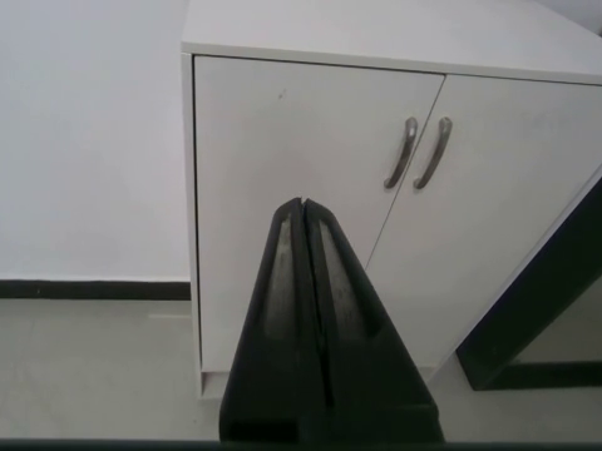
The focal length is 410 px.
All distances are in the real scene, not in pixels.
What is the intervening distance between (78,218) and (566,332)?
3.127 feet

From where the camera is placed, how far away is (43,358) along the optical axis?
82.4 centimetres

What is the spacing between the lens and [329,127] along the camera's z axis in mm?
399

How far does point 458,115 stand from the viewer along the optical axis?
41.8cm

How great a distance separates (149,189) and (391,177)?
0.49 meters

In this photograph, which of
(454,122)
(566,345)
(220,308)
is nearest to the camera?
(454,122)

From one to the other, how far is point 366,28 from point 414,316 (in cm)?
44.9

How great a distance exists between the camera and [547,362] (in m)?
0.88

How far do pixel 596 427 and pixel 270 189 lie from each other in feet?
3.25

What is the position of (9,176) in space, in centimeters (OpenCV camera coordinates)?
(-52.1, -8.9, 69.1)

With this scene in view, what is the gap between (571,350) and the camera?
860 millimetres

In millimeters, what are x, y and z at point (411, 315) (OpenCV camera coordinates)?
(177, 145, 677)

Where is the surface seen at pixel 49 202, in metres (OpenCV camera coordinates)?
(-0.478, -0.044, 0.742)

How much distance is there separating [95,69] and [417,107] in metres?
0.47

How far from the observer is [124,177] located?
0.72 m

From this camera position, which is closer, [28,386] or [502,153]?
[502,153]

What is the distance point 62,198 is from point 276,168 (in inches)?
20.87

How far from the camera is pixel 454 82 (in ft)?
1.28

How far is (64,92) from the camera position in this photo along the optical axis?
1.989 feet

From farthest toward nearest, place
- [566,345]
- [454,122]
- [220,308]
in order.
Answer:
[566,345]
[220,308]
[454,122]

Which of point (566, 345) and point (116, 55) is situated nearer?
point (116, 55)

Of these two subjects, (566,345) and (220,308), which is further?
(566,345)

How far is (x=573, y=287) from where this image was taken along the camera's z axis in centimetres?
70.2
